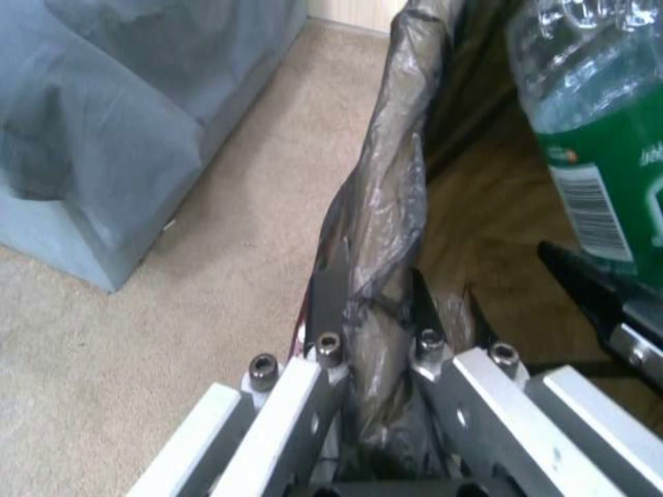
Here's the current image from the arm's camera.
Input: is the point at column 277, row 424 behind the point at column 43, row 136 depth-wise
Output: No
Input: In the actual world, the point at column 162, row 66 is how far from the point at column 309, row 50 in millimetres? Roughly is fine.
Output: 519 millimetres
Input: If I'm looking through this camera, how far away is the point at column 115, row 115 in millimetres? Roughly is fine.
Output: 331 millimetres
Input: Estimate the distance that separates the point at column 43, row 136 and the point at column 277, row 424. I need it in millimetres. Roughly is fine.
Output: 353 millimetres
